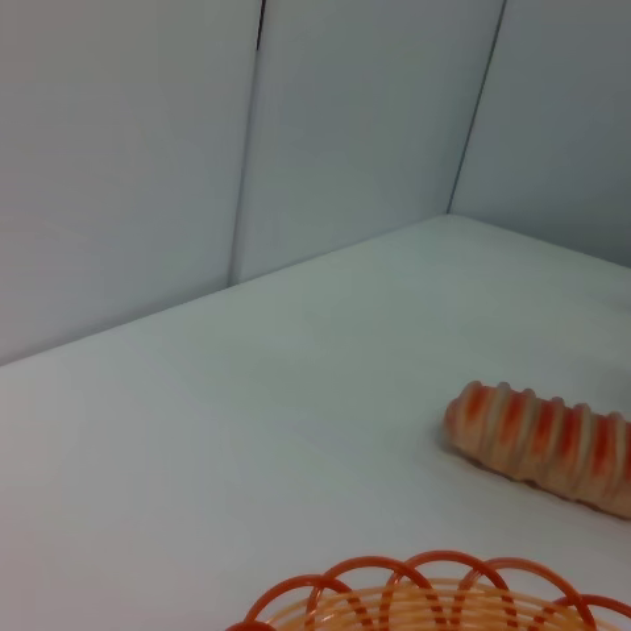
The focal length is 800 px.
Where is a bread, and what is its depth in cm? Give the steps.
Location: (584, 455)
Edges: (566, 499), (594, 412)
Size in the image = √((594 − 566)² + (499 − 412)²) = 91 px
True size ≈ 5.0 cm
Depth = focal length × true size / size in the image = 800 × 5.0 / 91 = 44.0 cm
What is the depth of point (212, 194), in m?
0.567
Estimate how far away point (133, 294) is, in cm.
54.0
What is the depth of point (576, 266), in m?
0.822
